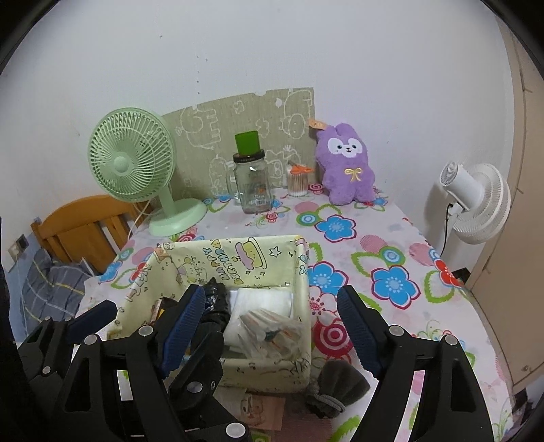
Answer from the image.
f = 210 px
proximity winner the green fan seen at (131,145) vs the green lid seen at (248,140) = The green fan.
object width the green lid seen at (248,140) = 5 cm.
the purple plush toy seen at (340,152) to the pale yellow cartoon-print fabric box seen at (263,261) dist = 35 cm.
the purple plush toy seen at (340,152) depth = 46 cm.
